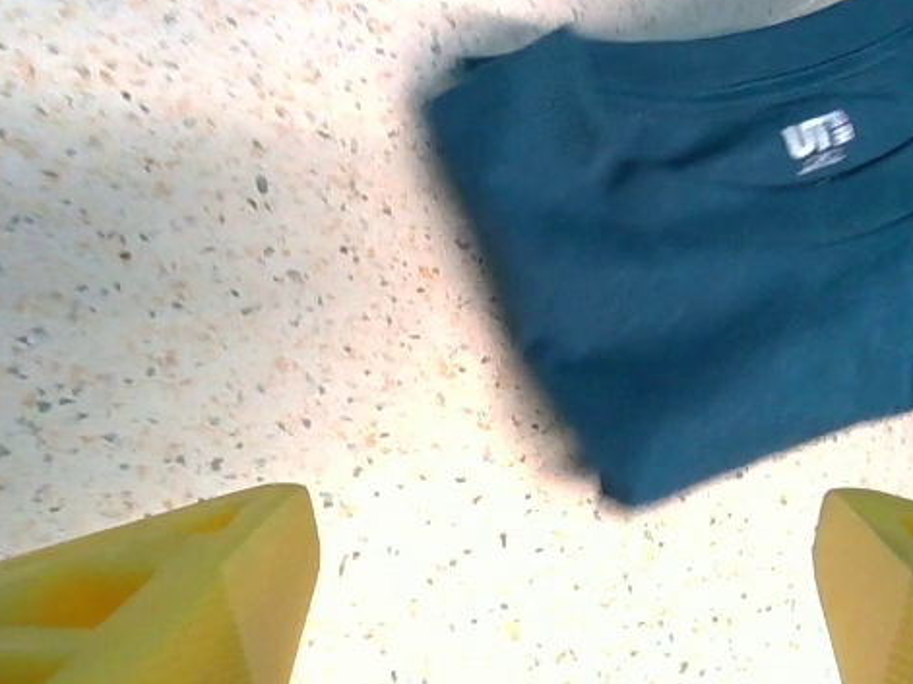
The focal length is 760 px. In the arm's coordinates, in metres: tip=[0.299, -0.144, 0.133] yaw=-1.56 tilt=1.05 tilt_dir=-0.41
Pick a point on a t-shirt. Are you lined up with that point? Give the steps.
T-shirt: at (755, 245)
Going straight down, the gripper lands at: (279, 558)
Gap right in the picture: about 0.117 m
Gap up in the picture: about 0.095 m
Picture right, in the arm's axes = (cos(yaw), sin(yaw)) = (cos(-1.56), sin(-1.56)) = (0.011, -1.000)
Picture up, in the arm's axes = (-sin(yaw), cos(yaw)) = (1.000, 0.011)
Move = gap right * picture right + gap up * picture up = 0.117 * (0.011, -1.000) + 0.095 * (1.000, 0.011) = (0.096, -0.116) m
Target = tip + move = (0.299, -0.144) + (0.096, -0.116) = (0.395, -0.260) m
Length of the move = sqrt(0.096^2 + (-0.116)^2) = 0.151 m
Lined up (within 0.02 m)? 0.151 >= 0.02, so no
